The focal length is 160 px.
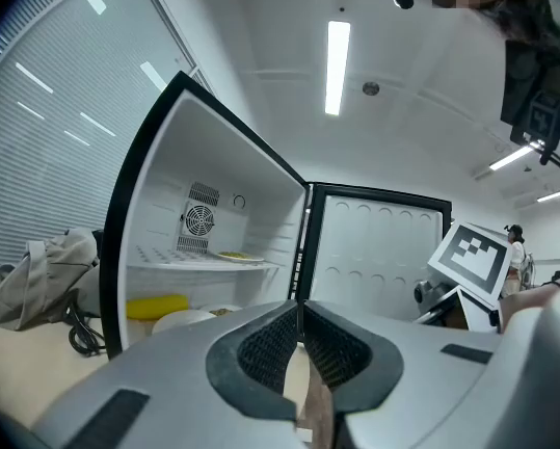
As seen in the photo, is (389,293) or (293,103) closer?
(389,293)

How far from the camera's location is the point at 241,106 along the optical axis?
1964 millimetres

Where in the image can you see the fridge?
[203, 257]

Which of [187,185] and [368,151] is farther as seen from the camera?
[368,151]

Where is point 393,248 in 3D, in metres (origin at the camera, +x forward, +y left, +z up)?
(0.346, -0.293, -0.066)

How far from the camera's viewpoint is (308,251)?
1.342 feet

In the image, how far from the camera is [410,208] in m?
0.343

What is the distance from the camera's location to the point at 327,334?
7.5 centimetres

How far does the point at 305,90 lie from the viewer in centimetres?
211.0

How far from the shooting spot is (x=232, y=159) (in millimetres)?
333

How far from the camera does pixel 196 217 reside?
400 mm

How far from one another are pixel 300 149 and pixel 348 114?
3.741 feet

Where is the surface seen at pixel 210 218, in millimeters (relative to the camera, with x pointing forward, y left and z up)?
(437, 200, 16)

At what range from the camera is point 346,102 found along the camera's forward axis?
2.162 m

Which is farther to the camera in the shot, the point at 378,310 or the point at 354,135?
the point at 354,135

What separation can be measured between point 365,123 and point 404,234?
10.362 ft

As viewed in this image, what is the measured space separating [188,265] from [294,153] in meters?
3.123

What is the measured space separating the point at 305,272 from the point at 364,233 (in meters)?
0.187
